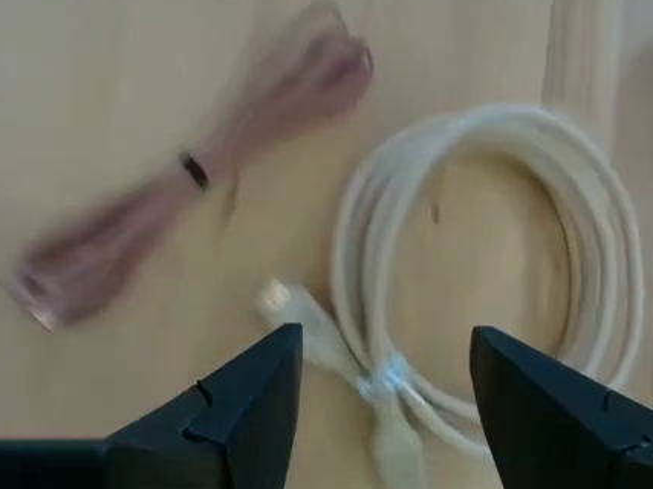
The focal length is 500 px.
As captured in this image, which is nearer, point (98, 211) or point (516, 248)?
point (98, 211)

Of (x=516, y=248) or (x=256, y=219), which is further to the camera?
(x=516, y=248)

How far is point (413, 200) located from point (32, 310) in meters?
0.150

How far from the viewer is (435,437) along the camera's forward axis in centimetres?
21.2

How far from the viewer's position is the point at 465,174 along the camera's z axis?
0.753 ft

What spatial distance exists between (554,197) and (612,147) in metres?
0.054

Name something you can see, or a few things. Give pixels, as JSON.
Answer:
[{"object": "pink bundled cable", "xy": [194, 176]}, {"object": "white coiled cable", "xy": [496, 271]}]

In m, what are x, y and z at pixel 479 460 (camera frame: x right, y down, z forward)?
(0.069, 0.097, 0.217)

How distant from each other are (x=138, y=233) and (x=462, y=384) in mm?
150

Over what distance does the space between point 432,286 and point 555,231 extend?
0.076 metres

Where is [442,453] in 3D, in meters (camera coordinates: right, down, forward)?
(0.051, 0.092, 0.212)

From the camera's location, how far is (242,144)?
0.197 metres

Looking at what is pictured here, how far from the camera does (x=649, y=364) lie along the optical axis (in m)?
0.255

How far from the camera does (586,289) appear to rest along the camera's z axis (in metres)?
0.245

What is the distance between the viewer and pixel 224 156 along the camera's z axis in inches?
7.64

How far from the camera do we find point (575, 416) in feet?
0.213

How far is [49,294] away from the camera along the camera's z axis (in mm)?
172

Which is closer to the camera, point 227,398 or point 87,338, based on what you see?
point 227,398
